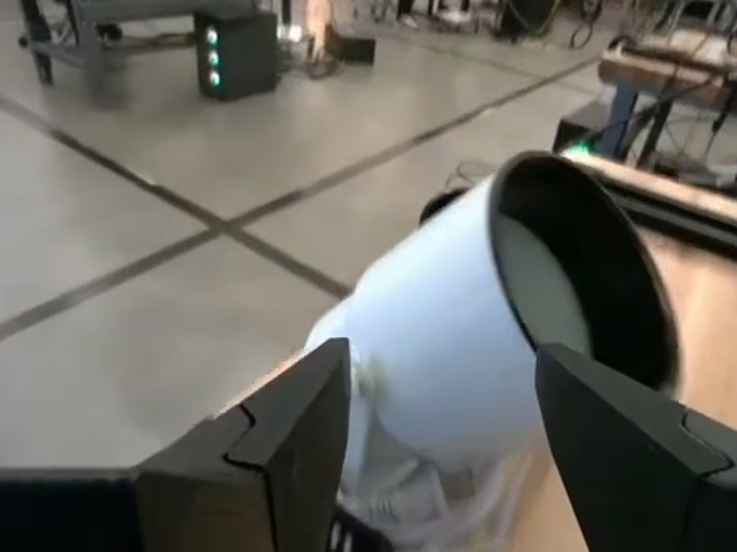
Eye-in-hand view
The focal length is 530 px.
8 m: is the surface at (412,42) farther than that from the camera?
No
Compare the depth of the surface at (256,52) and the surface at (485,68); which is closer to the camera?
surface at (256,52)
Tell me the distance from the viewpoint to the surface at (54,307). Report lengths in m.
1.68
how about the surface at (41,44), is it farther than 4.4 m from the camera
No
